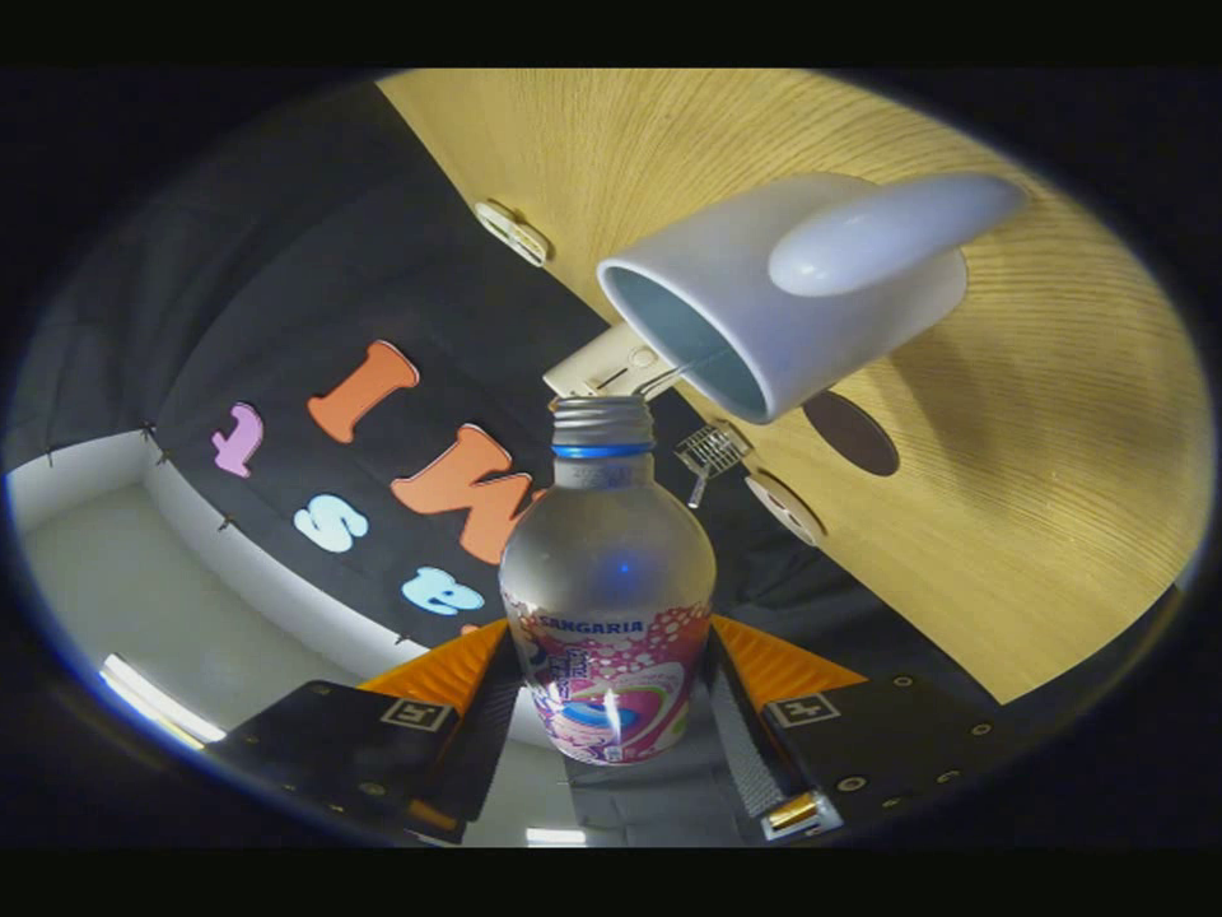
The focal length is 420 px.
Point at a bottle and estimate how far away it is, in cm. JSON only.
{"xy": [606, 575], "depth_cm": 9.5}
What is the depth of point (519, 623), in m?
0.11
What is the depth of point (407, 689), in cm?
8.6
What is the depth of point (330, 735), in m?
0.06
